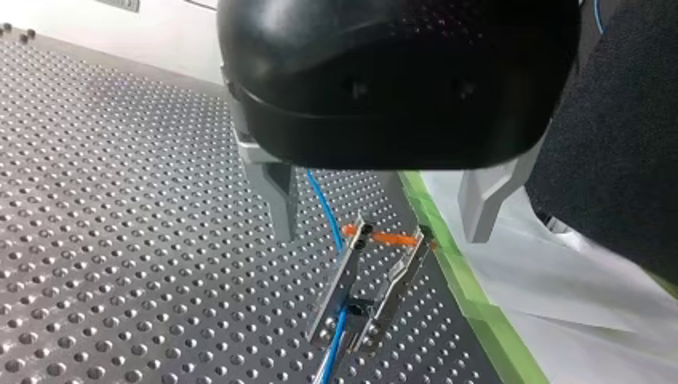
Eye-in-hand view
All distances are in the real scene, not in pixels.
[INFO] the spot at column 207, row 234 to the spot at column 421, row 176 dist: 40.1 cm
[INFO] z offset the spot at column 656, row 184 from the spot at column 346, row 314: 53.4 cm
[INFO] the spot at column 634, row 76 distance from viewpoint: 75.6 cm
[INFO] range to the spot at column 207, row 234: 42.2 cm
